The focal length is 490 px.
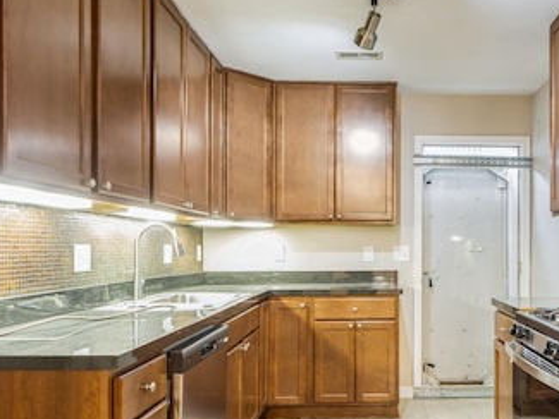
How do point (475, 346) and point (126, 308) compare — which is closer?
point (126, 308)

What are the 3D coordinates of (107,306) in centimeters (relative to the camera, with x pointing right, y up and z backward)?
(-79, -47, -253)

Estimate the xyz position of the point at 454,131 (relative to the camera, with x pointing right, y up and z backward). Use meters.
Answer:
(1.40, 0.62, -3.73)

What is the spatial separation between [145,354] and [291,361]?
1.88 m

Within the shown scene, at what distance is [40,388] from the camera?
4.67 feet

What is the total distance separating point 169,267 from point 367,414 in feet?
5.45

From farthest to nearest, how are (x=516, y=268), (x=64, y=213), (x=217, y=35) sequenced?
1. (x=516, y=268)
2. (x=217, y=35)
3. (x=64, y=213)

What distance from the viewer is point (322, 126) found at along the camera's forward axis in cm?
362

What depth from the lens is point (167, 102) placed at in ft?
8.49

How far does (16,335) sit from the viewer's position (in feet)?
5.77

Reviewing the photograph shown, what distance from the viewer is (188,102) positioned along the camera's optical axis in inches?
113

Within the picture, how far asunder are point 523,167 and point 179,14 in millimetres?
2631

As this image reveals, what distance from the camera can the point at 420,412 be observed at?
130 inches

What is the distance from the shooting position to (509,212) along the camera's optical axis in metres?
3.68

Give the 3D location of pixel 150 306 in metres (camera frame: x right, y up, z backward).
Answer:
(-0.60, -0.48, -2.52)

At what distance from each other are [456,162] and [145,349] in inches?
112

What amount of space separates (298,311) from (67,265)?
4.92ft

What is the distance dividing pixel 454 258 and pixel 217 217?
6.24ft

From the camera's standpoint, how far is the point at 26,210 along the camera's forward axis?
6.85 ft

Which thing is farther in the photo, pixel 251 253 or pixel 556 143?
pixel 251 253

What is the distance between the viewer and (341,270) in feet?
12.5

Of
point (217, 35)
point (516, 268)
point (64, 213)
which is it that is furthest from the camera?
point (516, 268)
